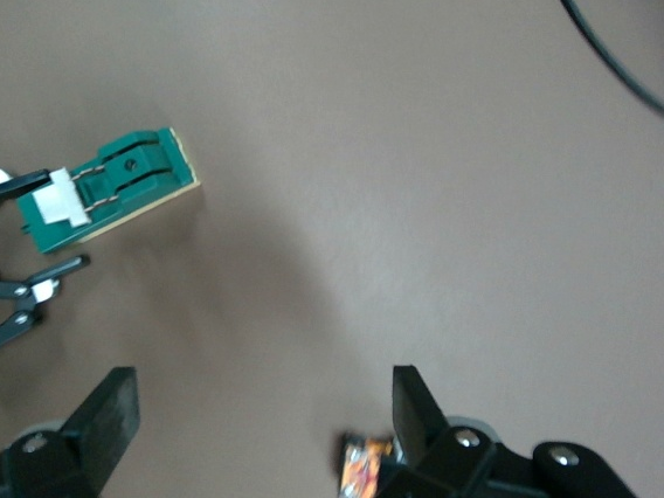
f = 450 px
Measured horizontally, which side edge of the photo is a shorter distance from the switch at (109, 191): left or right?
left
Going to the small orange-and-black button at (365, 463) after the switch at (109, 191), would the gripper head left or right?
right
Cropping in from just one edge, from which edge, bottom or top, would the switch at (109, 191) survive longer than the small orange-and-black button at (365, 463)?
bottom
